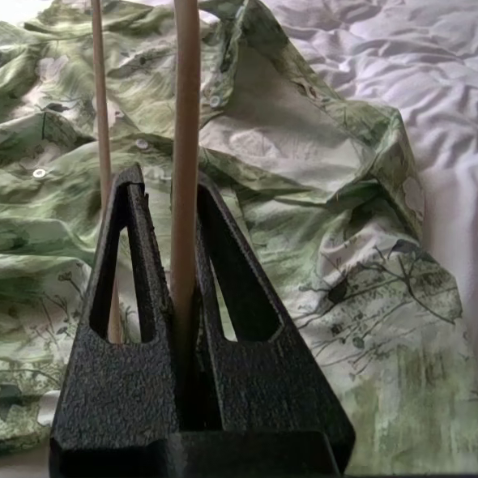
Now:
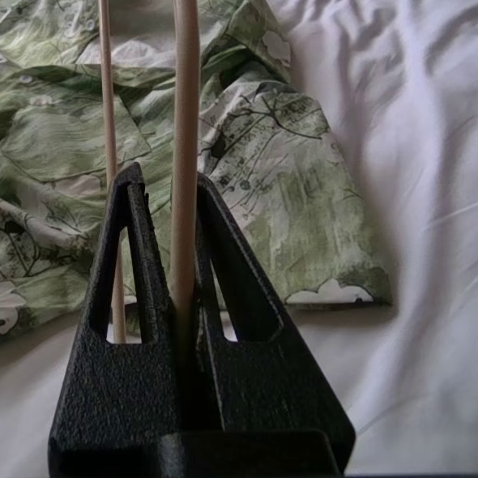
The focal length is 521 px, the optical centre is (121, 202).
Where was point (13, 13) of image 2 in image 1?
[135, 61]
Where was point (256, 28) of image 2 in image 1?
[399, 173]
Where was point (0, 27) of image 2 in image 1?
[118, 71]
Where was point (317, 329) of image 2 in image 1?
out of view
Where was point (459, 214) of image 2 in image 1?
out of view
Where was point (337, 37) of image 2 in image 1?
[473, 197]
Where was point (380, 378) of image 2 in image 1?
out of view
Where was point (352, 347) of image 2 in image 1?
out of view
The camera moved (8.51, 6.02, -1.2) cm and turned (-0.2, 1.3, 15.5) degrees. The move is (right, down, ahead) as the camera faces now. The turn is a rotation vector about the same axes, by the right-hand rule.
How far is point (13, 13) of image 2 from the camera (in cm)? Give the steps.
Match in image 1: (135, 61)
Lens distortion: small
Without the rotation = (135, 61) rotated by (0.2, -1.3, -15.5) degrees = (85, 62)
Shift in x = 85 − 13 = 72 px
Pixels from centre = 85 − 121 = -36 px
Depth = (focal length × move right − pixels from centre × move ahead) ÷ shift = (521 × 8.51 − (-36) × (-1.2)) ÷ 72 = (4433.71 − 43.2) ÷ 72 = 4390.51 ÷ 72 = 61.0 cm
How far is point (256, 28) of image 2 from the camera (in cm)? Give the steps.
Match in image 1: (399, 173)
Lens distortion: small
Without the rotation = (399, 173) rotated by (0.2, -1.3, -15.5) degrees = (366, 101)
Shift in x = 366 − 256 = 110 px
Pixels from centre = 366 − 121 = 245 px
Depth = (focal length × move right − pixels from centre × move ahead) ÷ shift = (521 × 8.51 − 245 × (-1.2)) ÷ 110 = (4433.71 − (-294)) ÷ 110 = 4727.71 ÷ 110 = 43.0 cm
